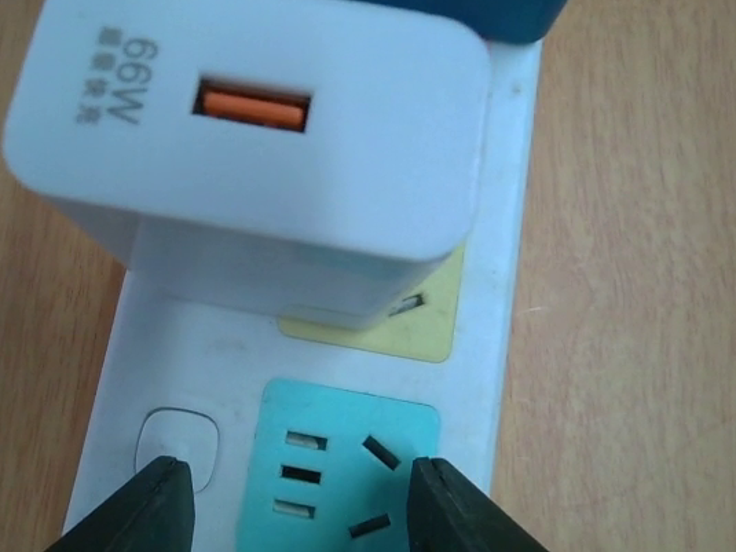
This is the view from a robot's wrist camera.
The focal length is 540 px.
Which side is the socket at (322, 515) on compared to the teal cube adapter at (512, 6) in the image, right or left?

Left.

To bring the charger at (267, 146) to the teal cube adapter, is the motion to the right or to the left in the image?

Right.

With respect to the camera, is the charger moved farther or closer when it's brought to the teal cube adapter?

Farther.

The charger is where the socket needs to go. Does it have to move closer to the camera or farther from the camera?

Closer.

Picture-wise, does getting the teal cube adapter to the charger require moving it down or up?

Down.

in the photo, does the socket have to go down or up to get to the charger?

Up.

